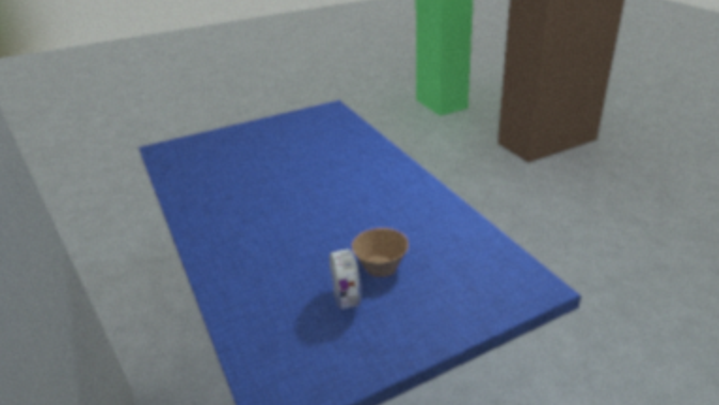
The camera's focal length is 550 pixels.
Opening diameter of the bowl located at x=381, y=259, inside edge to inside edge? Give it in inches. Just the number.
3.5
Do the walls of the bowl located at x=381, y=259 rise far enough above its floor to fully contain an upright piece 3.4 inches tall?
nope
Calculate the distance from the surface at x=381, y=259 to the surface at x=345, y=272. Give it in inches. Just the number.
5.6
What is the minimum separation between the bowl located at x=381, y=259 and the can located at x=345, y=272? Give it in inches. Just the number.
0.4
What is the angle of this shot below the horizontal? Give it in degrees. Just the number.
33
